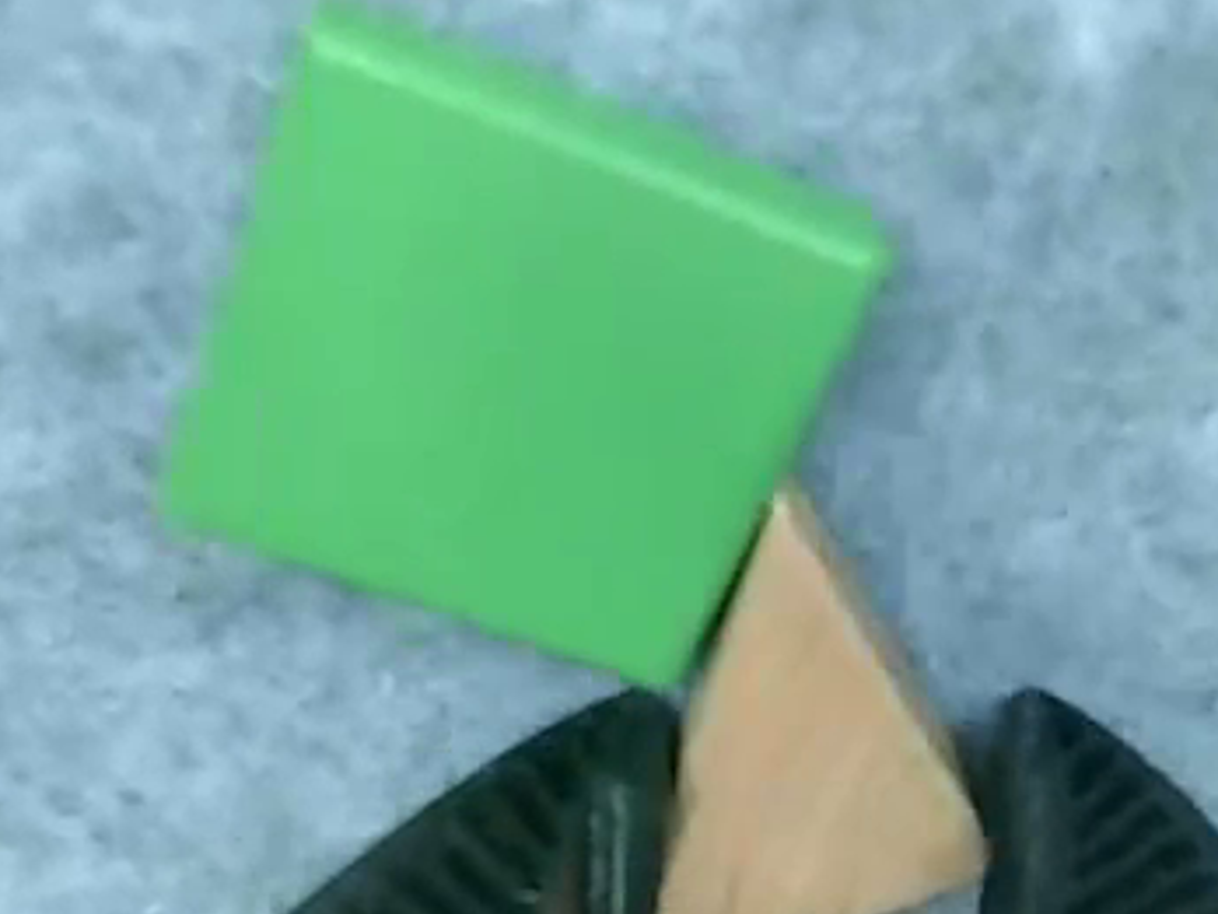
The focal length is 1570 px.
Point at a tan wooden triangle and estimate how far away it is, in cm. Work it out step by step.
Pixel: (785, 814)
Endpoints: (683, 750), (981, 852)
Size in the image = sqrt((981 - 683)**2 + (852 - 750)**2) = 315 px
Actual size ~ 2.2 cm
Depth = focal length * actual size / size in the image = 1570 * 2.2 / 315 = 11.0 cm
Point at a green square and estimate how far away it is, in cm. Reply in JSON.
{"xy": [519, 344], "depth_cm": 9.5}
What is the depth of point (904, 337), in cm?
10.5
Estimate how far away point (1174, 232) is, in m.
0.101
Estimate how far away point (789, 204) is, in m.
0.092
